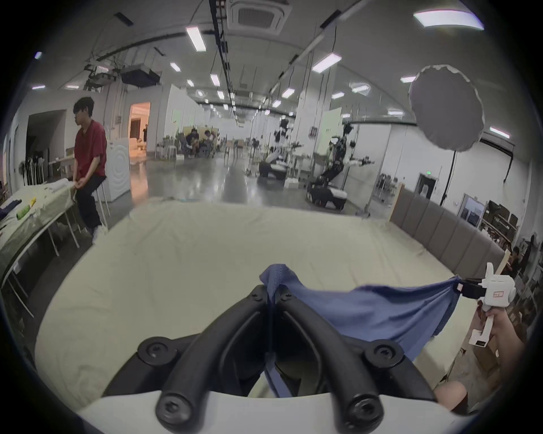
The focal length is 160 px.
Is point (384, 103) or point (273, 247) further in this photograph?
point (384, 103)

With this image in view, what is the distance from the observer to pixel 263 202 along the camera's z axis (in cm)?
250.7

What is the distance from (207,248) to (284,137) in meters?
3.805

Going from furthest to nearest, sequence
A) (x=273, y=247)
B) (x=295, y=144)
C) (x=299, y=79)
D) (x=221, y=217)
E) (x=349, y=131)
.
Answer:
(x=299, y=79)
(x=295, y=144)
(x=349, y=131)
(x=221, y=217)
(x=273, y=247)

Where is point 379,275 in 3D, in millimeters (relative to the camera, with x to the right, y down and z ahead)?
(455, 244, 551)

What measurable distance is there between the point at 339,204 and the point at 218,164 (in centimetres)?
399.7

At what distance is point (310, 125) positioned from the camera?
5392mm

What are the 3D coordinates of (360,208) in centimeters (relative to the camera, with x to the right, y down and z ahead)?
(181.2, -18.5, 294.3)

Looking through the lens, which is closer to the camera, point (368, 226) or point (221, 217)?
point (221, 217)

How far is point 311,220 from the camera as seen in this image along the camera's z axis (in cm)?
96.8

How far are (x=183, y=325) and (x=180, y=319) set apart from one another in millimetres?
16

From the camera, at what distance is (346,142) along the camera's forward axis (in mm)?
2274

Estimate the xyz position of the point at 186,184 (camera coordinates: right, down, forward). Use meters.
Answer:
(-1.613, -0.628, 2.731)

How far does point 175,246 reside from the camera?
20.44 inches

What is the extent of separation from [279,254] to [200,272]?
29.6cm

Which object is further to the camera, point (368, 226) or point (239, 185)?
point (239, 185)

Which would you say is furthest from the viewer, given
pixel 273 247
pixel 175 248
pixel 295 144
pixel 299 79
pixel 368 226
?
pixel 299 79

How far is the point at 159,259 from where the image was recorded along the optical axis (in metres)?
0.438

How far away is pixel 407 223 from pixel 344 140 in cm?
181.6

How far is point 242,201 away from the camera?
7.905 ft

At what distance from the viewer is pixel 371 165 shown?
2638mm

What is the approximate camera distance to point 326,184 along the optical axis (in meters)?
2.701

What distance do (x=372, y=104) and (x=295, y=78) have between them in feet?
15.134
